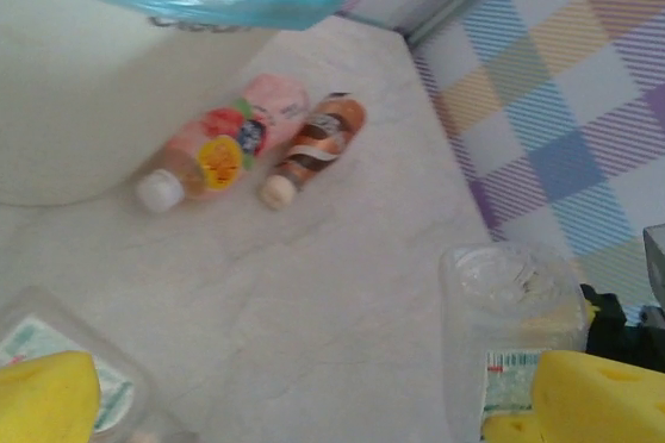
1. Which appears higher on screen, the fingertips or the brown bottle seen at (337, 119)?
the brown bottle seen at (337, 119)
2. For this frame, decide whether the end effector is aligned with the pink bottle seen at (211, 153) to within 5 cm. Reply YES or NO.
NO
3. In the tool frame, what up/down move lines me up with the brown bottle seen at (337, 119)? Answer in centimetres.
7.2 down
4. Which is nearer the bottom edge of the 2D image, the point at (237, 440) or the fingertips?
the point at (237, 440)
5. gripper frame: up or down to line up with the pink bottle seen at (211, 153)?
down
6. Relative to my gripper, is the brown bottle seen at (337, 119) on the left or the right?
right
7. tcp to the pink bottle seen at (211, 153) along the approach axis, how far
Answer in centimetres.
28.7
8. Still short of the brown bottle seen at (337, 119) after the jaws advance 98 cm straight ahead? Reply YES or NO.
NO
